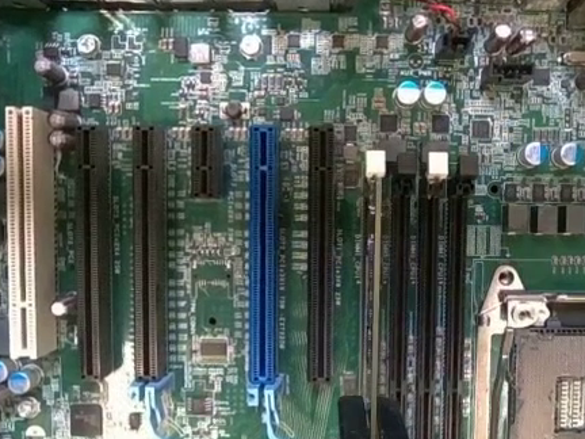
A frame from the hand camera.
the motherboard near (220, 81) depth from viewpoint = 197 mm
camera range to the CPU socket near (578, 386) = 186 mm
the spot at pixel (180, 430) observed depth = 197 mm
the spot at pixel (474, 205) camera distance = 191 mm
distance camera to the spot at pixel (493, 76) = 183 mm
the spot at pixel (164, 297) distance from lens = 196 mm
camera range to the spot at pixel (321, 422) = 194 mm
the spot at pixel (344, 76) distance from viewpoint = 195 mm
